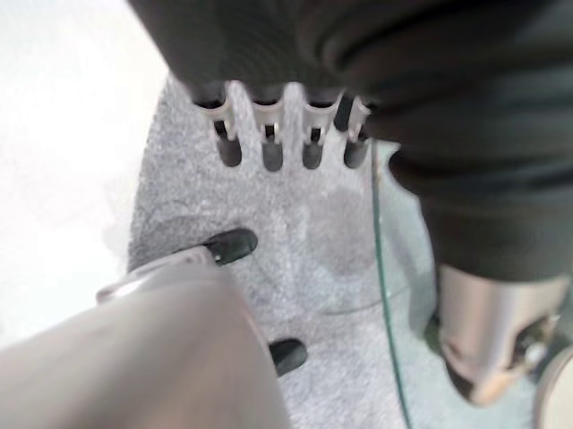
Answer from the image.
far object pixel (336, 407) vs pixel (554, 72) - Pixel (336, 407)
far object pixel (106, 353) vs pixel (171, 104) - Pixel (171, 104)
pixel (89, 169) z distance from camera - 60.7 cm
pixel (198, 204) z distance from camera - 65.4 cm
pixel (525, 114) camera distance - 4.1 cm
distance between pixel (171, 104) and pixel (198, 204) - 23.7 cm
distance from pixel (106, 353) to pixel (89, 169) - 61.2 cm
